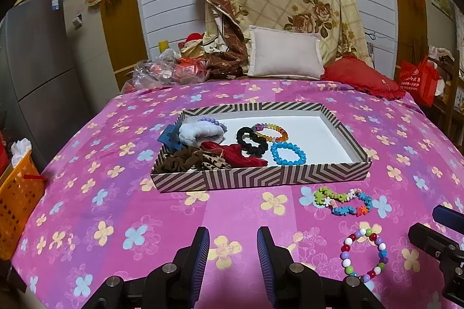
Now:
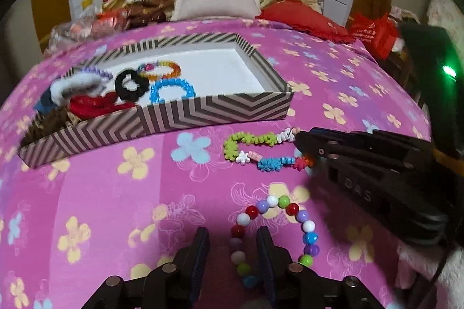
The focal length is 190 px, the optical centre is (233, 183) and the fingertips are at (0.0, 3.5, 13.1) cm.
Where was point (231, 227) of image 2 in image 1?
[341, 246]
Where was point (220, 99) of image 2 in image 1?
[332, 166]
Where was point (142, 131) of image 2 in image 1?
[277, 182]
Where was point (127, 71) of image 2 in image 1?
[245, 129]
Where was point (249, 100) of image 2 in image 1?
[347, 167]
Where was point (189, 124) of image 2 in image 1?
[308, 181]
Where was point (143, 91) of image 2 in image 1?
[265, 149]
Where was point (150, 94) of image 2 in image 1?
[271, 153]
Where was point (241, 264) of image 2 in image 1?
[348, 266]
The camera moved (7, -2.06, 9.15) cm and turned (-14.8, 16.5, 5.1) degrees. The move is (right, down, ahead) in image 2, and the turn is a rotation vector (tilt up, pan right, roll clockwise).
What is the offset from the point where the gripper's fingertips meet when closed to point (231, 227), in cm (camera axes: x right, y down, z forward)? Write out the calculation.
Same point in image 1: (341, 246)
Lens distortion: too large to triangulate
Depth by eye: about 13.0 cm
Right of the camera = (x - centre x) * depth / focal length = (231 - 233) * 13.0 / 190 = -0.1 cm
Down from the camera = (y - centre y) * depth / focal length = (227 - 183) * 13.0 / 190 = 3.0 cm
From the fingertips = (right, down, depth) - fingertips = (-0.1, 3.0, 13.0) - (0.0, 3.5, 13.1) = (-0.1, -0.5, -0.1) cm
Is that point where the fingertips would close? yes
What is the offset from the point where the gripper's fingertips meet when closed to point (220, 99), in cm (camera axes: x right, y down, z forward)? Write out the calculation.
Same point in image 1: (332, 166)
Lens distortion: too large to triangulate
Depth by eye: about 15.4 cm
Right of the camera: about -1.1 cm
Down from the camera: about -7.3 cm
From the fingertips = (right, down, depth) - fingertips = (-1.1, -7.3, 15.4) - (0.0, 3.5, 13.1) = (-1.1, -10.8, 2.3) cm
Is that point where the fingertips would close? no
